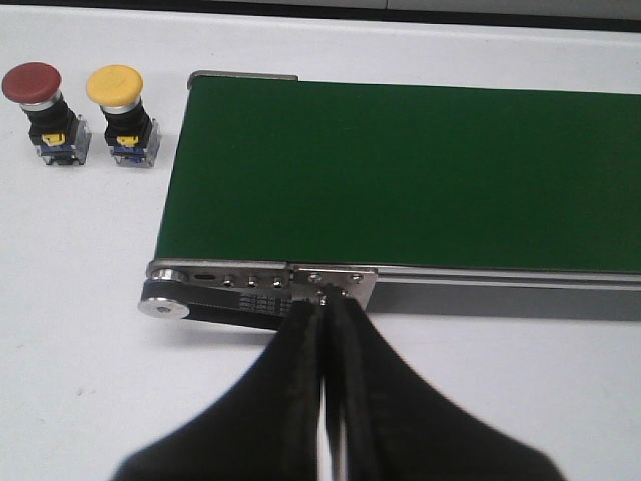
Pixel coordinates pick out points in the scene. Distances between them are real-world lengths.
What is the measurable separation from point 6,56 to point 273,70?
24.5 centimetres

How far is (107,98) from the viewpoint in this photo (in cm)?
34.0

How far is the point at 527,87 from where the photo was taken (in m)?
0.48

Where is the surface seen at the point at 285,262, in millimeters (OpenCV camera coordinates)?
(-20, 24, 284)

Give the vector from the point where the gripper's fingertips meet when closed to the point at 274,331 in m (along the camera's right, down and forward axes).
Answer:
(-0.031, 0.042, 0.218)

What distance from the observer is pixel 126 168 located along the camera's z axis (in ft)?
1.31

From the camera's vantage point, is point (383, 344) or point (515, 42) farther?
point (515, 42)

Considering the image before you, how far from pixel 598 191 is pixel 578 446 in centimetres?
16.0

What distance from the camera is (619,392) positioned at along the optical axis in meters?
0.33

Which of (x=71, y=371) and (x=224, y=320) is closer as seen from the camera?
(x=224, y=320)

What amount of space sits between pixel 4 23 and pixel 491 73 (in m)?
0.47

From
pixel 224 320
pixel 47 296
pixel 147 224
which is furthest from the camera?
pixel 147 224

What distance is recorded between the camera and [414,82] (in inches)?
18.57

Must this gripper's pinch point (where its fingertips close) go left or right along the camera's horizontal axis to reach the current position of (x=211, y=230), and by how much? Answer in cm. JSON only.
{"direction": "left", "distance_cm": 6.4}

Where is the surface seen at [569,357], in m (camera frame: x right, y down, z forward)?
(0.168, 0.092, 0.337)

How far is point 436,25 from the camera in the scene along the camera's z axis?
518mm

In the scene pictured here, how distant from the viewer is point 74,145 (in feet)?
1.25

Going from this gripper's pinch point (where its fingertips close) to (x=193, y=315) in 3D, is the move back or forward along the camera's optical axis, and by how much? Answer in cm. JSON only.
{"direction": "forward", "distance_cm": 16.8}

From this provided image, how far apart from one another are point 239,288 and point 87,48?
0.32 meters

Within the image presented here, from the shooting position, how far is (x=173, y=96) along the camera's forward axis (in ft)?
1.46

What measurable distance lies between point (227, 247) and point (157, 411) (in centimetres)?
11.2

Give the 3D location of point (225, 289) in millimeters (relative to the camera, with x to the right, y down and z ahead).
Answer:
(-56, 40, 290)

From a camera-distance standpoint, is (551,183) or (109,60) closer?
(551,183)

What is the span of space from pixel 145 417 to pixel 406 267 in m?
0.18

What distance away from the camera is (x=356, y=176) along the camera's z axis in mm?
321

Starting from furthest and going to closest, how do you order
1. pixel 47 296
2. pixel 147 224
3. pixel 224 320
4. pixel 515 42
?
1. pixel 515 42
2. pixel 147 224
3. pixel 47 296
4. pixel 224 320

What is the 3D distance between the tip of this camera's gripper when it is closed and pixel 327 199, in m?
0.20
